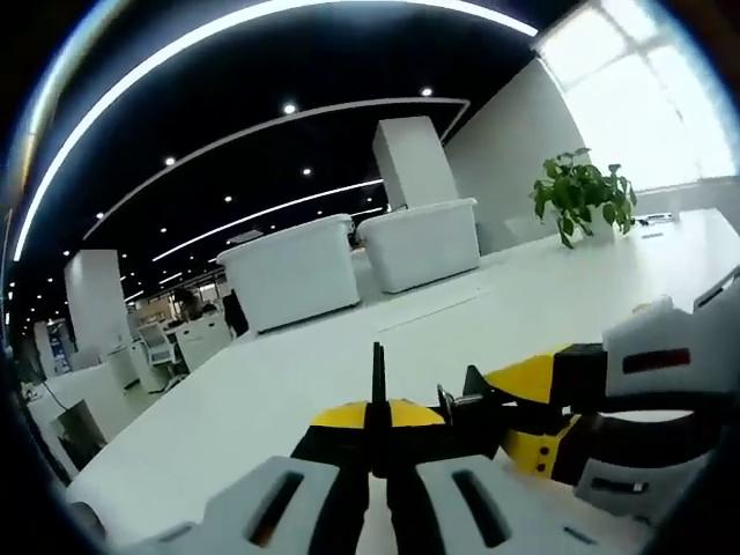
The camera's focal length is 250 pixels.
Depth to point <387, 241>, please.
28.7 inches

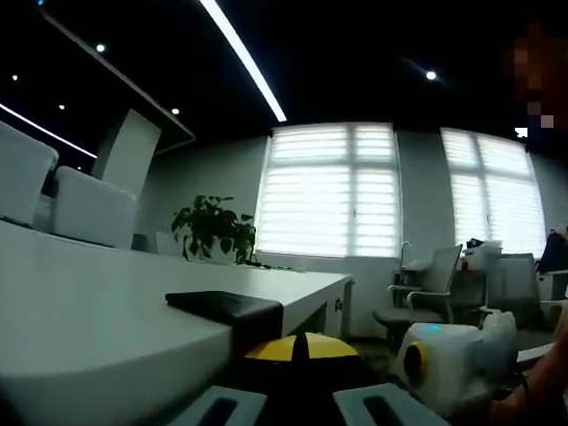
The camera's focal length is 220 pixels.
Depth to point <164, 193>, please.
136.6 inches

